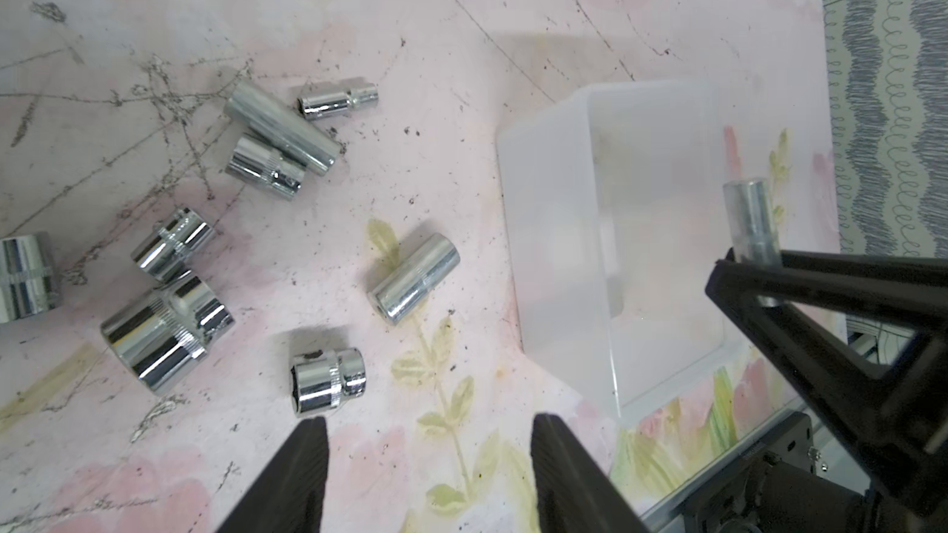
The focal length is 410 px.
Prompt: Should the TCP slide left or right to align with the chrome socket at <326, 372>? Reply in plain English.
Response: Relative to the end effector, the chrome socket at <326, 372> falls on the left.

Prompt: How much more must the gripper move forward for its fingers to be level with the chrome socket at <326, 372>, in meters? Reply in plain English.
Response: The approach depth from the fingertips to the chrome socket at <326, 372> is about 0.062m.

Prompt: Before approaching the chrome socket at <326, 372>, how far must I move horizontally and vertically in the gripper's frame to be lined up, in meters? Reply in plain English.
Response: The alignment correction needed for the chrome socket at <326, 372> in the gripper's frame is 0.043m left and 0.047m down.

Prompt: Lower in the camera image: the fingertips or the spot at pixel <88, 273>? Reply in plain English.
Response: The fingertips are lower in the camera image.

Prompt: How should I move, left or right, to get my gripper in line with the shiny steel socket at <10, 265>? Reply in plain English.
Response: Compared with the jaws, the shiny steel socket at <10, 265> is off to the left.

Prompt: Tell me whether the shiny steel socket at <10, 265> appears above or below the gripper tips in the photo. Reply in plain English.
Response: In the photo, the shiny steel socket at <10, 265> is above the gripper tips.

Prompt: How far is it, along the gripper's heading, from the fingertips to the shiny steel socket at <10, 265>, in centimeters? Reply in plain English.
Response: Along where the gripper points, the separation between its tips and the shiny steel socket at <10, 265> is 4.7cm.

